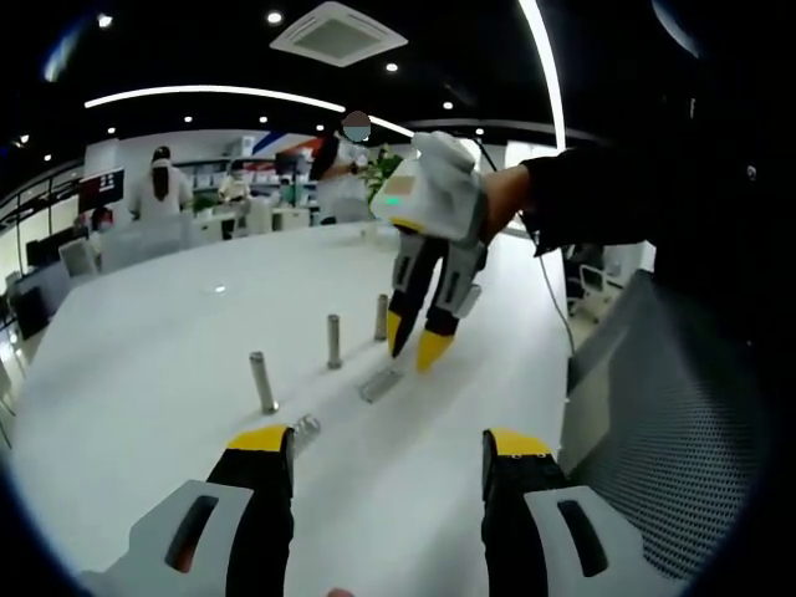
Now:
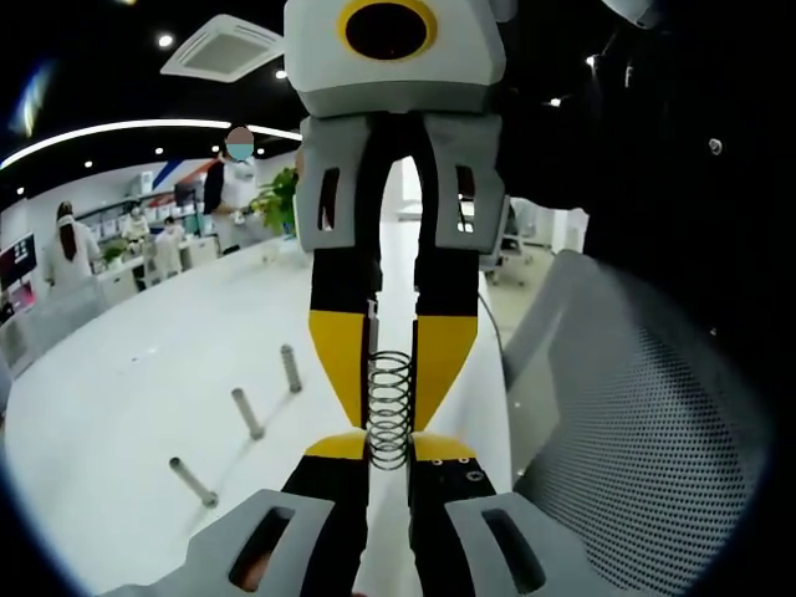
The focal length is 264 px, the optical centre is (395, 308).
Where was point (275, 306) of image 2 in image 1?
[368, 274]
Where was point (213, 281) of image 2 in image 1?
[307, 243]
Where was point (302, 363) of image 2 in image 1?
hidden
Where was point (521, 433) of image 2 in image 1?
[573, 432]
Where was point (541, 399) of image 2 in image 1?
[599, 403]
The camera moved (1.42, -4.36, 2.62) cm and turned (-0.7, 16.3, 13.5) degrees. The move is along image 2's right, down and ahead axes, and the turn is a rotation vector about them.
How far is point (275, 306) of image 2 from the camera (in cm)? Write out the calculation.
Match in image 1: (368, 274)
Lens distortion: too large to triangulate
Depth ≈ 50.8 cm
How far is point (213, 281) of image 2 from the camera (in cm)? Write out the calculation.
Match in image 1: (307, 243)
Lens distortion: too large to triangulate
Depth ≈ 71.4 cm
